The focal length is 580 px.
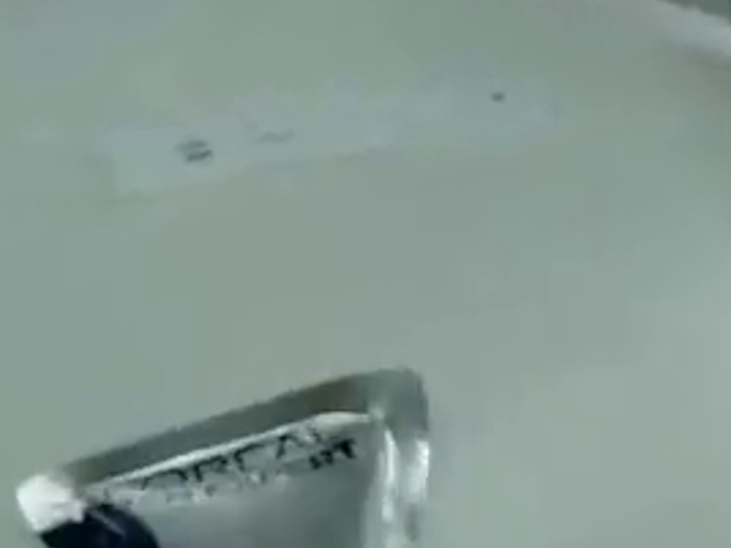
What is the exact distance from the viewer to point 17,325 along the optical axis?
0.556ft

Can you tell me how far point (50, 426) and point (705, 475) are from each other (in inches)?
8.30

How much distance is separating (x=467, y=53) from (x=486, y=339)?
30.6 cm

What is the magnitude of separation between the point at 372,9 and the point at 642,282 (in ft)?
1.205

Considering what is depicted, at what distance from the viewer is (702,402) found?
19.2 cm

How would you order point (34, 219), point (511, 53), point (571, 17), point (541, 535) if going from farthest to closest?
1. point (571, 17)
2. point (511, 53)
3. point (34, 219)
4. point (541, 535)

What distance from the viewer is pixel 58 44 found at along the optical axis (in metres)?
0.371

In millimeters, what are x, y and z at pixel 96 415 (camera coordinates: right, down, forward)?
(-77, 39, 150)

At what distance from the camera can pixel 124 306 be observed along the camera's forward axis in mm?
182

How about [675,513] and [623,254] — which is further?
[623,254]

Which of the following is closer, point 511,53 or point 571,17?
point 511,53

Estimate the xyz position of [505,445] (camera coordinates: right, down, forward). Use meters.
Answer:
(0.043, 0.049, 0.163)

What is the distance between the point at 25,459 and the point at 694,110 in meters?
0.566

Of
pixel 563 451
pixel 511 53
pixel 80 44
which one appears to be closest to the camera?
pixel 563 451

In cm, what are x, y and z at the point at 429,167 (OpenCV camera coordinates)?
(3.1, -5.2, 27.7)

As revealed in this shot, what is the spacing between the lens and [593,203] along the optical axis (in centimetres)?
28.2

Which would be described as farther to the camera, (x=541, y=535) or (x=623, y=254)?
(x=623, y=254)

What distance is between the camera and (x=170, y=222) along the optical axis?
21.9 cm

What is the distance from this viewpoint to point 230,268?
20.3cm

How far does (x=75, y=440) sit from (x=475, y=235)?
6.75 inches

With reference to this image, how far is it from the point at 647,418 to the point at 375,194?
143 mm

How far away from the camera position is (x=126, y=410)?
0.501 feet

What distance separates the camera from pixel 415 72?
0.376m
